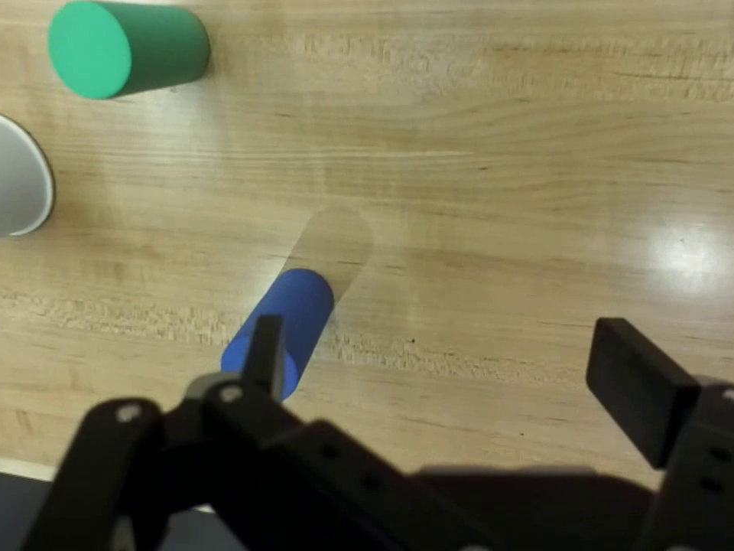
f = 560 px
For this image, determine the depth of the light wooden table near <457, 192>. In cm, please. Answer: 28.5 centimeters
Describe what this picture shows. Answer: A black gripper is held over a light wooden surface with a green cylinder, a blue cylinder and a round grey object partly in view at the left edge.
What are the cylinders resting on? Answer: The cylinders are resting on a light wooden surface.
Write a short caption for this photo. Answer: Gripper above coloured cylinders on wood
